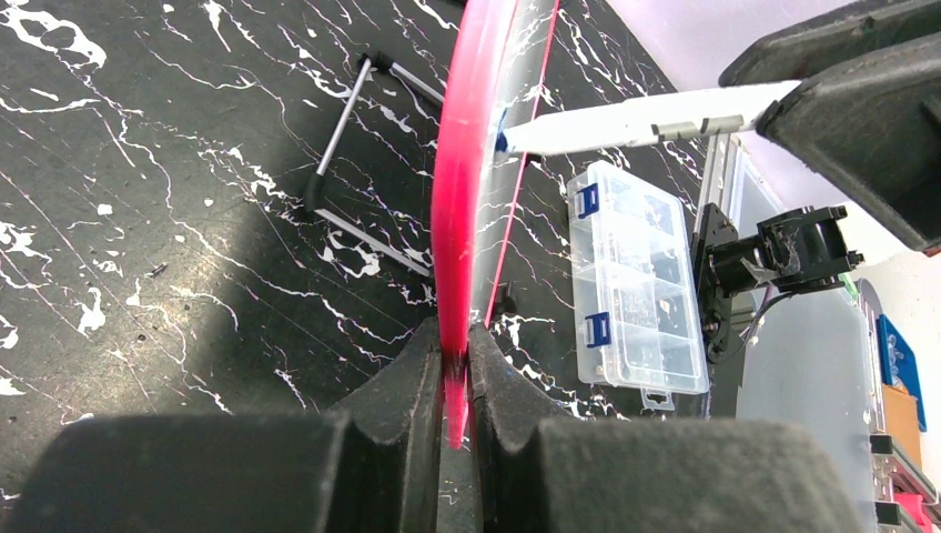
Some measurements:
Question: How far left or right should I steer the arm to line up with the marker, in centimetres?
Answer: 3.9 to the right

Question: I want to know how far the marker is from the camera. I need it in centimetres. Just the number.
Answer: 9.5

